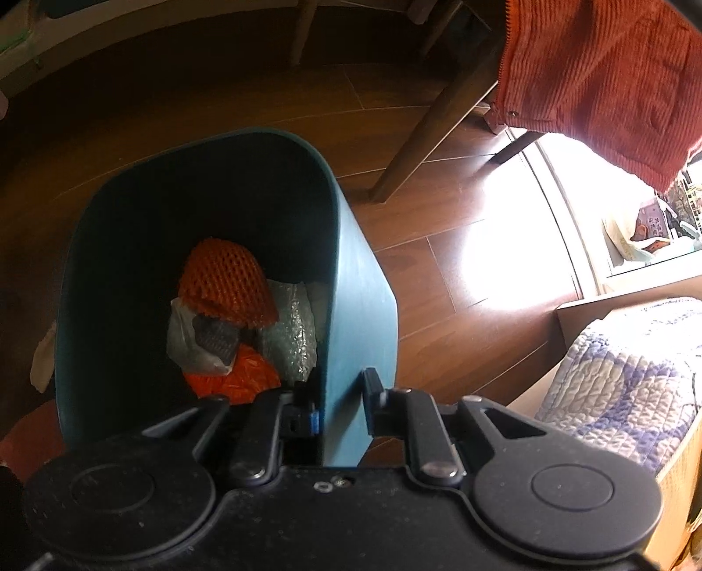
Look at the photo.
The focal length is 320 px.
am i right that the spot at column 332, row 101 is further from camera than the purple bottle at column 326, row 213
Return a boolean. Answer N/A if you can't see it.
N/A

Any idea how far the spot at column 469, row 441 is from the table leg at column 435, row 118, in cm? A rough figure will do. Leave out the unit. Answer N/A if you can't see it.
32

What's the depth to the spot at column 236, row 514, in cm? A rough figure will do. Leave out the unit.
4

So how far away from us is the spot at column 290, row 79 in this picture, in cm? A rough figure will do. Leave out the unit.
58

